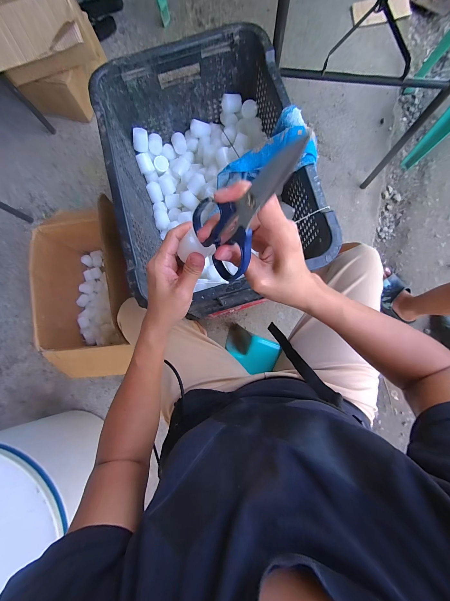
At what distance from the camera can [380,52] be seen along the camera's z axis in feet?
3.646

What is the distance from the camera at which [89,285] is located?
97.4 cm

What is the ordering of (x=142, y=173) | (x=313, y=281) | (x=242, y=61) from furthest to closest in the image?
(x=142, y=173)
(x=242, y=61)
(x=313, y=281)

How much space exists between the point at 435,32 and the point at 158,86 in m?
1.613

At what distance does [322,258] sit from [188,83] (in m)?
0.517

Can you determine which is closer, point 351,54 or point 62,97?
point 62,97

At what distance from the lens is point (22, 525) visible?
1.867ft

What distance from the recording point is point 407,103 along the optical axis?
111.8cm

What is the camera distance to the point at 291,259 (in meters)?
0.222

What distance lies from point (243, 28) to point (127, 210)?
43.3 centimetres

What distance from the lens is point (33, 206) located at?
1.096 metres

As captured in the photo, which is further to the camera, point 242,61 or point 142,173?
point 142,173

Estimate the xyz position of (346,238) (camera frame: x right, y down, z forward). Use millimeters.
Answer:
(534, -271, 1039)

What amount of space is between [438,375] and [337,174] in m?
1.070

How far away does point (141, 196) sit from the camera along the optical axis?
22.56 inches

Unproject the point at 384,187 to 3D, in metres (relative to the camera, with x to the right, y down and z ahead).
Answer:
(0.702, -0.497, 1.043)

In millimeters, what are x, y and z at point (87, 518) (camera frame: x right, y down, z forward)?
(-138, 218, 236)

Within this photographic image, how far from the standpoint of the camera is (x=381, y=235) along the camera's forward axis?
1029mm

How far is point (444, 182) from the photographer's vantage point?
1.040m

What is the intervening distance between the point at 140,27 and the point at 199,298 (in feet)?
5.356

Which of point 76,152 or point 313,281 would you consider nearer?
point 313,281

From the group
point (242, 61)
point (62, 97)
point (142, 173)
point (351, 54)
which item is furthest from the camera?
point (351, 54)

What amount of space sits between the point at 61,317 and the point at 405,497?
99.1 cm
